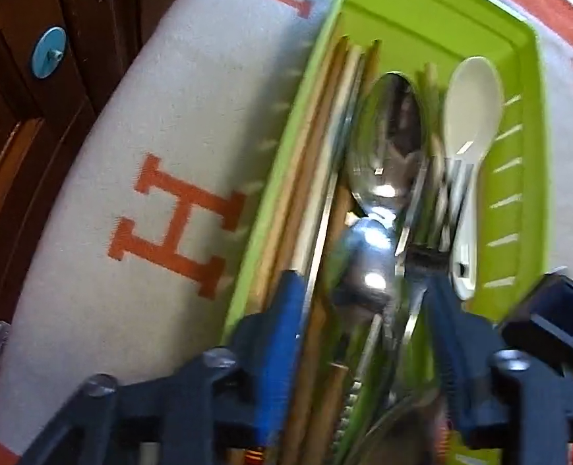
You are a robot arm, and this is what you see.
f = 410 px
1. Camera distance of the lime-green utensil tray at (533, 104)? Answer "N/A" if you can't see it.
17.1 cm
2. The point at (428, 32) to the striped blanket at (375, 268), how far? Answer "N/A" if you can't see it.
N/A
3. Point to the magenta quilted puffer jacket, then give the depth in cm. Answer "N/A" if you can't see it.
N/A
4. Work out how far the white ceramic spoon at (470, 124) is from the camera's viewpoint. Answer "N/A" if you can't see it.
18.3 cm
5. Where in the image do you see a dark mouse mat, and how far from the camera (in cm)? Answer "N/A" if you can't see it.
N/A
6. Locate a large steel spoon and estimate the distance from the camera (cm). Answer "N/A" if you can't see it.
(388, 130), 16.2 cm
